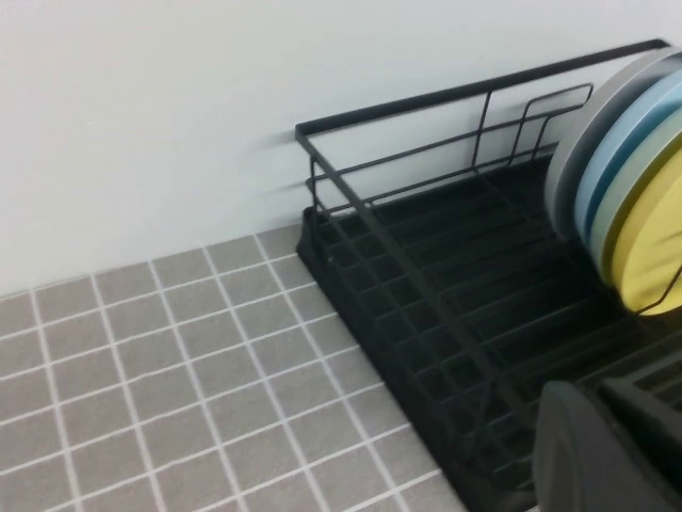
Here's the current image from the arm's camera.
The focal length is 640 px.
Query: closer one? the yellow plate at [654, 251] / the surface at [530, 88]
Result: yellow plate at [654, 251]
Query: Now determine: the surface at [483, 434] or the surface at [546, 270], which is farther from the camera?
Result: surface at [546, 270]
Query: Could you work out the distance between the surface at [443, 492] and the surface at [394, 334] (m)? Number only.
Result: 0.14
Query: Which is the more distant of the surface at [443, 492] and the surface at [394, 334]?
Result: surface at [394, 334]
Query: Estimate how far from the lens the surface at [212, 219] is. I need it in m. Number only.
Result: 0.59
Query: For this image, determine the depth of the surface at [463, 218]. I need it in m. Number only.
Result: 0.65
